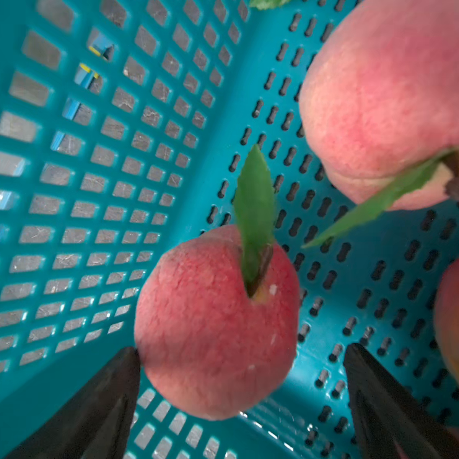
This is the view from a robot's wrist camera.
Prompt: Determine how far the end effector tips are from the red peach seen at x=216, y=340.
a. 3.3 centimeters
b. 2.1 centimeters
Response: b

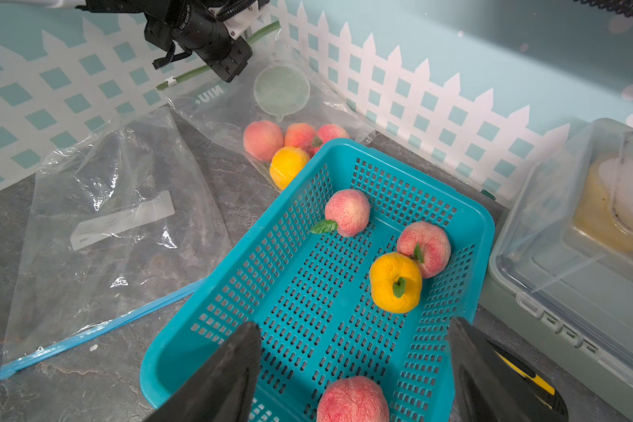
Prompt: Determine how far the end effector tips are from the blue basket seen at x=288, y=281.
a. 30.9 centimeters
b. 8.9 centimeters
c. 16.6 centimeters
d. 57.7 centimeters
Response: a

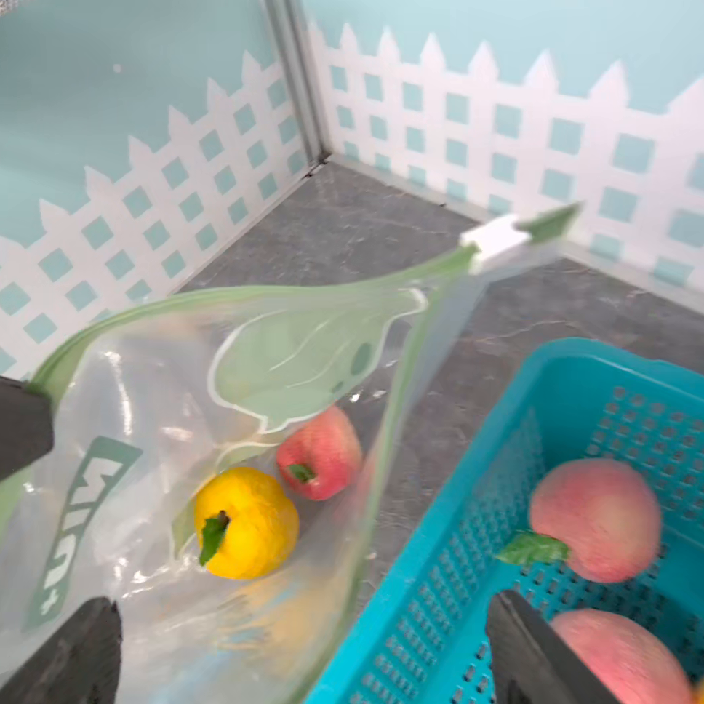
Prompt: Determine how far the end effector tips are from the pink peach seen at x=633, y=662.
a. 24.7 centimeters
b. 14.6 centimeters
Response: a

